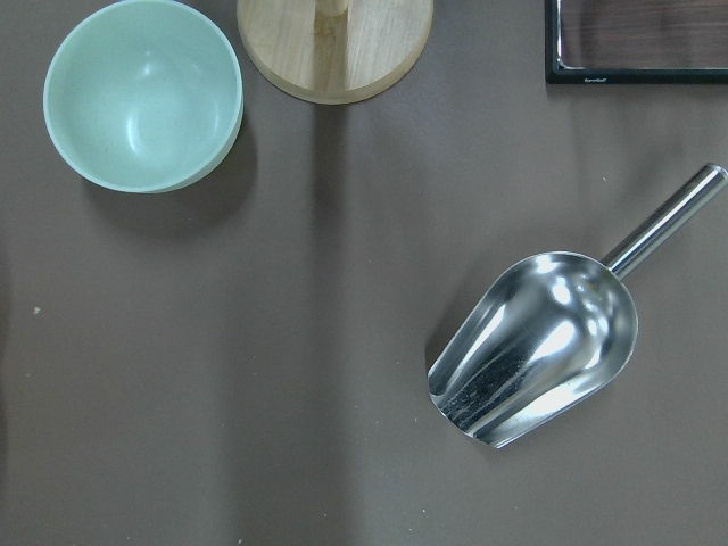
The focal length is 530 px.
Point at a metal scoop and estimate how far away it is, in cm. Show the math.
Location: (536, 347)
Opposite edges: (558, 252), (627, 363)
Size in the image = sqrt((627 - 558)**2 + (363 - 252)**2) = 131 px
Physical size ~ 8.5 cm
Depth = focal length * physical size / size in the image = 530 * 8.5 / 131 = 34.4 cm
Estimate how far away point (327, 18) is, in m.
0.396
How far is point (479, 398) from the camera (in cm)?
36.5
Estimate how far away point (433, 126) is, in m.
0.398
